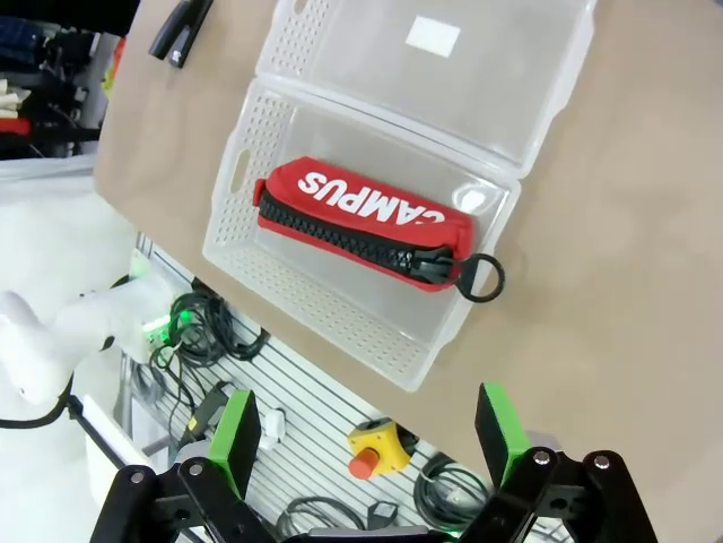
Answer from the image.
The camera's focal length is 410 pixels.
From the lens, pixel x=38, y=117 is about 169.0 cm away.
From the camera's viewpoint, the closer of pixel x=48, y=507 and pixel x=156, y=266 is pixel x=156, y=266.
Depth comparison of pixel x=599, y=299 and pixel x=288, y=485: the farther is pixel x=288, y=485.
Pixel x=48, y=507 and pixel x=452, y=451 sit about 260.3 cm from each other.
A straight line from pixel x=156, y=266 to pixel x=38, y=117 would be 187.5 cm long.
